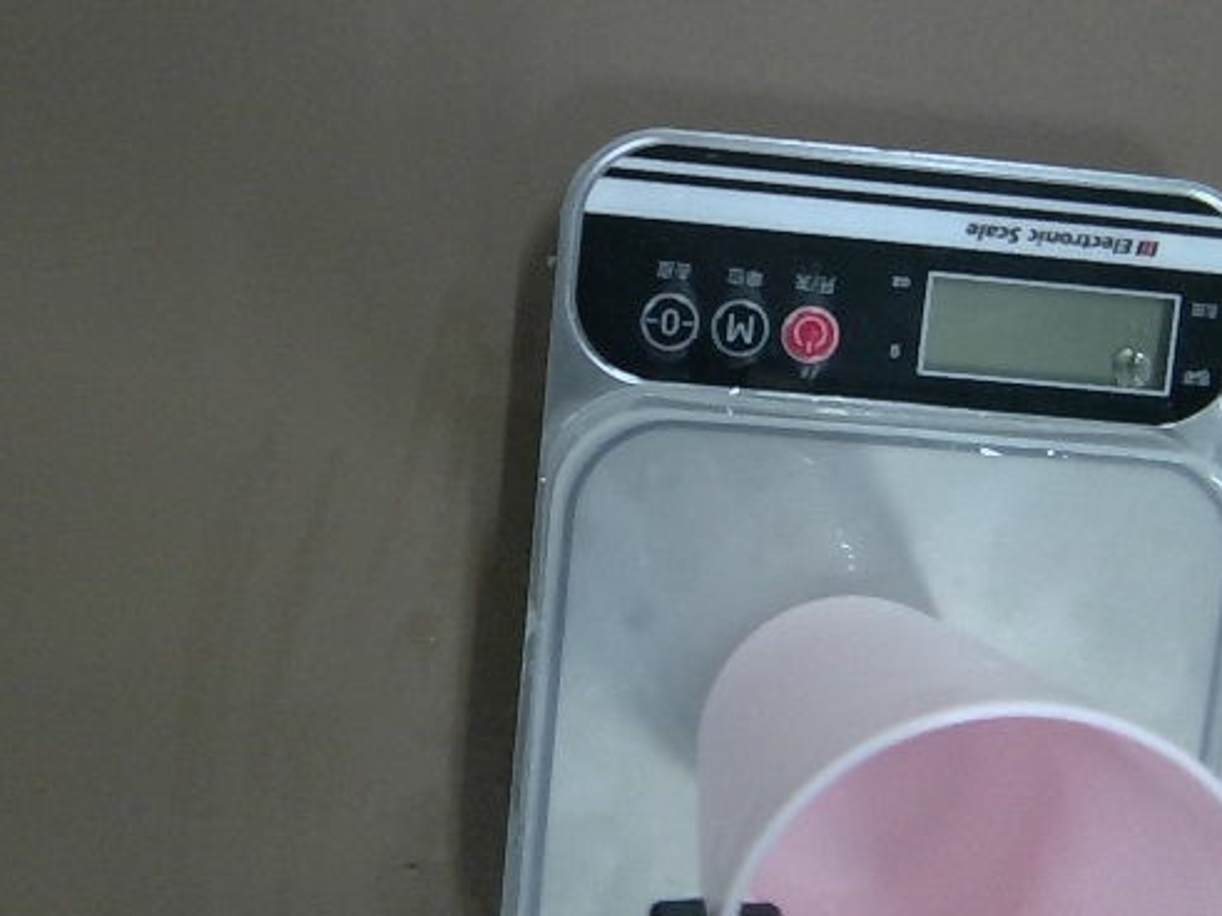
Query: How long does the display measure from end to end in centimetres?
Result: 5.4
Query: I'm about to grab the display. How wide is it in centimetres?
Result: 2.1
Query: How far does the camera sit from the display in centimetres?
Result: 24.1
